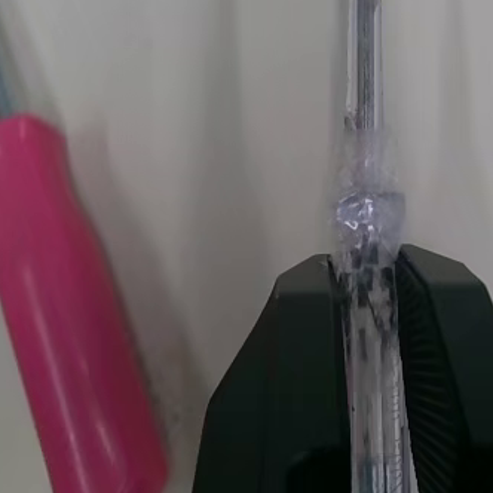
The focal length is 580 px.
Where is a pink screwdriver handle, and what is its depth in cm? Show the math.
Pixel: (100, 440)
Edge pixels: (11, 336), (118, 306)
Apparent size = √((118 − 11)² + (336 − 306)²) = 111 px
True size ≈ 2.3 cm
Depth = focal length × true size / apparent size = 580 × 2.3 / 111 = 12.0 cm
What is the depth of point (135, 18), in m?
0.15
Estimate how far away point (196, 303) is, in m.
0.14
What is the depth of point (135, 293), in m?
0.14
